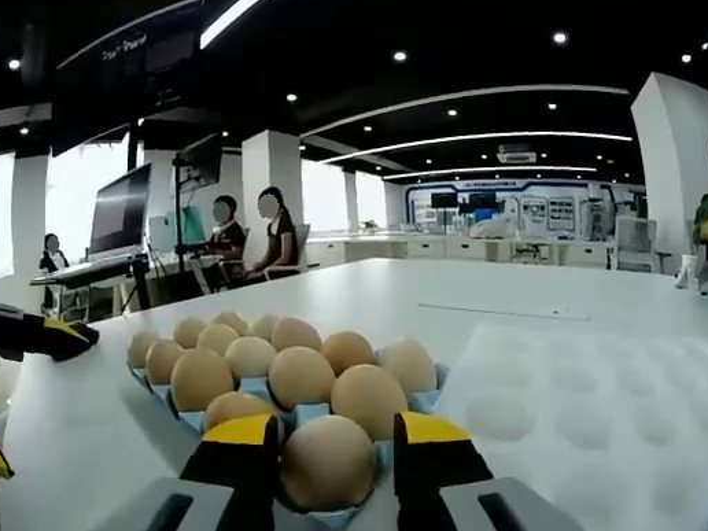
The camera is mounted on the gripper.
camera range to pixel (x=316, y=142) (m) = 5.53
measured distance pixel (x=339, y=99) to pixel (x=388, y=479) (m) = 4.44
farther from camera (pixel (x=446, y=179) vs pixel (x=266, y=416)) = pixel (x=446, y=179)
